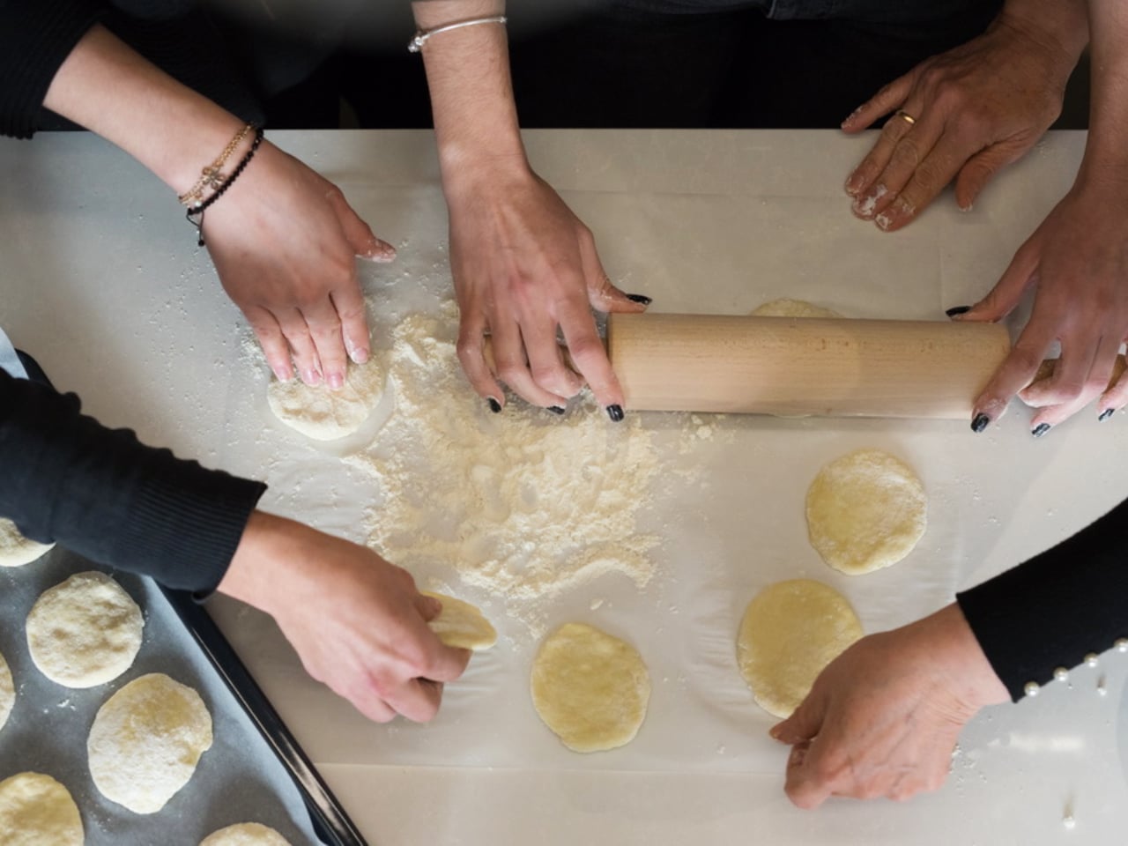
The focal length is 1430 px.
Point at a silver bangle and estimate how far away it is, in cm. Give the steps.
Pixel: (447, 28)
Edge pixels: (407, 43), (503, 15)
Apparent size = √((503 − 407)² + (43 − 15)²) = 100 px
True size ≈ 6.3 cm
Distance = focal length × true size / apparent size = 1430 × 6.3 / 100 = 90.1 cm
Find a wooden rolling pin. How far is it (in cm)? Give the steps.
Pixel: (804, 365)
Edge pixels: (611, 358), (996, 367)
Apparent size = √((996 − 611)² + (367 − 358)²) = 385 px
True size ≈ 24.1 cm
Distance = focal length × true size / apparent size = 1430 × 24.1 / 385 = 89.5 cm
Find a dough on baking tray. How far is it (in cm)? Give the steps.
Pixel: (148, 741)
Edge pixels: (114, 801), (181, 684)
Apparent size = √((181 − 114)² + (801 − 684)²) = 135 px
True size ≈ 7.9 cm
Distance = focal length × true size / apparent size = 1430 × 7.9 / 135 = 83.7 cm
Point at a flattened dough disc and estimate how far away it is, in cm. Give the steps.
Pixel: (792, 641)
Edge pixels: (756, 703), (826, 585)
Apparent size = √((826 − 756)² + (703 − 585)²) = 137 px
True size ≈ 8.3 cm
Distance = focal length × true size / apparent size = 1430 × 8.3 / 137 = 86.6 cm
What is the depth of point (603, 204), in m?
0.993
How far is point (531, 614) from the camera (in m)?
0.886
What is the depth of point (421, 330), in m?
0.950
